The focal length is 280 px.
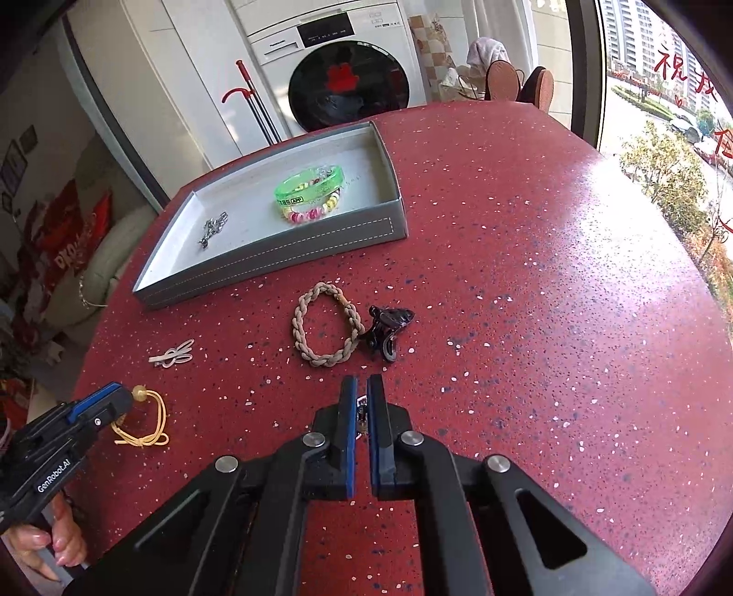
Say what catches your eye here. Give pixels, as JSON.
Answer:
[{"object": "small silver ring", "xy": [361, 409]}]

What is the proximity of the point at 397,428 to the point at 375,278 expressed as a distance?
5.28 inches

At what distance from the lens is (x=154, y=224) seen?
0.442 metres

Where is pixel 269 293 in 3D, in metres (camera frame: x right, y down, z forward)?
(-0.072, -0.016, 0.219)

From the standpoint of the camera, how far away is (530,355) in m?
0.137

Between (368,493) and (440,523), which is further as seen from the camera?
(368,493)

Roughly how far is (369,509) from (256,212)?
1.005 feet

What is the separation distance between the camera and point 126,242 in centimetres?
80.4

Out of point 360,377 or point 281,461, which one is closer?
point 281,461

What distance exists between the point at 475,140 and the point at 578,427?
0.333 m

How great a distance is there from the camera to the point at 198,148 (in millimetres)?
779

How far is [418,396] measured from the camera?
145mm

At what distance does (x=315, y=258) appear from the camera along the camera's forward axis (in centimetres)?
22.4

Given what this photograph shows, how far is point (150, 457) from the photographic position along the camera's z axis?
0.161 meters

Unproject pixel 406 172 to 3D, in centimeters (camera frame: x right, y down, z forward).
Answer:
(5.0, -14.9, 26.9)

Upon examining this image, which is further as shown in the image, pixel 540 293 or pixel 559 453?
pixel 540 293

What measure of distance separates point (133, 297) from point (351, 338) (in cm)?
34.9

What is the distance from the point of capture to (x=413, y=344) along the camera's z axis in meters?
0.162
